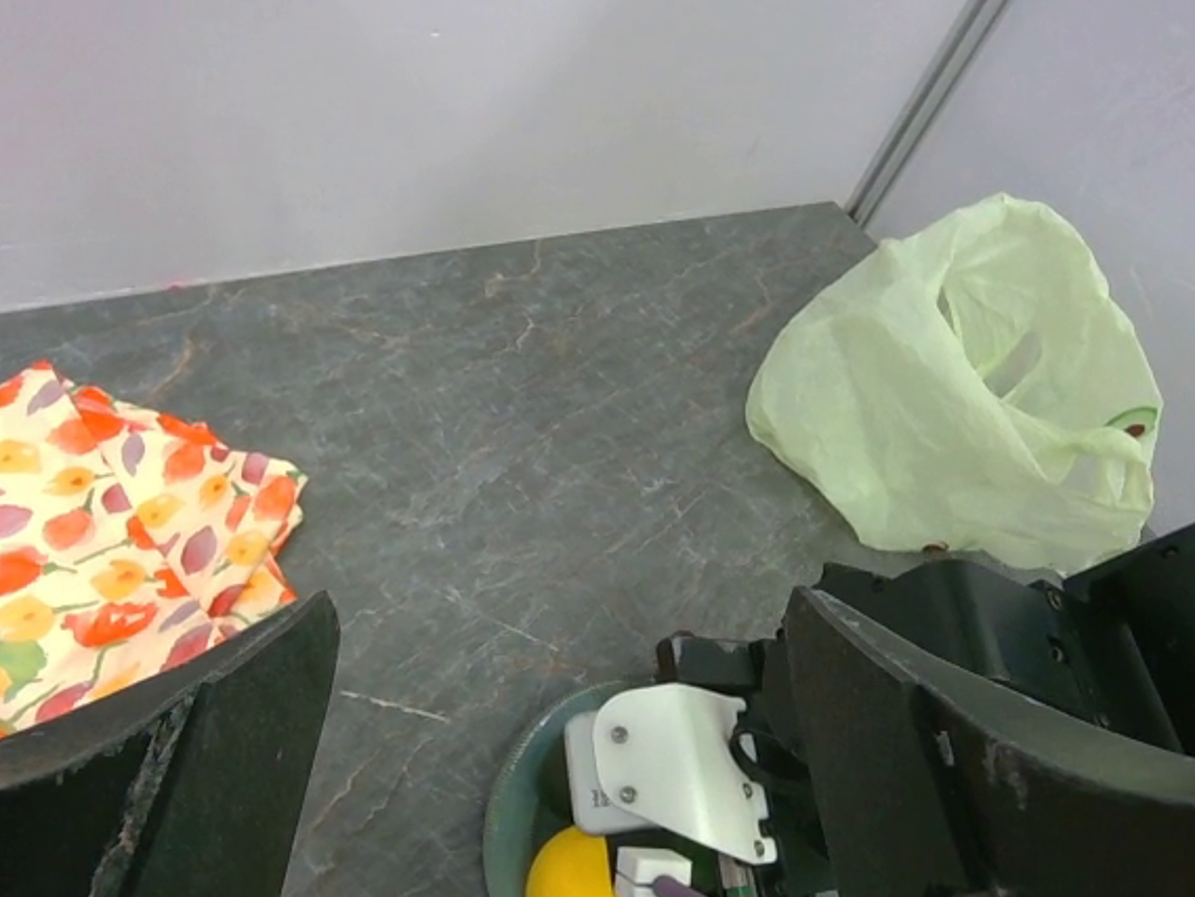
How wide should I open the fingers to get around the bag? I need it in cm. Tell me briefly.
The bag: about 29.3 cm.

